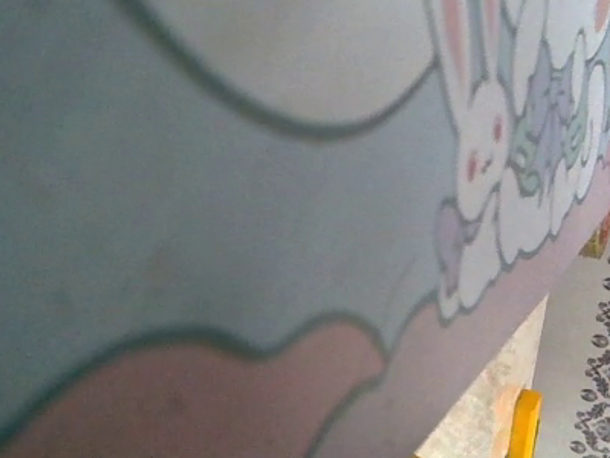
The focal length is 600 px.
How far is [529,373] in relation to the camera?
55.4 cm

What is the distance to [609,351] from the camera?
1.996ft

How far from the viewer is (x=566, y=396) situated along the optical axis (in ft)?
2.08

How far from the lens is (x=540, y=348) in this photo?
641 mm

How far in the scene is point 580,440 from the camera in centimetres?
63.6
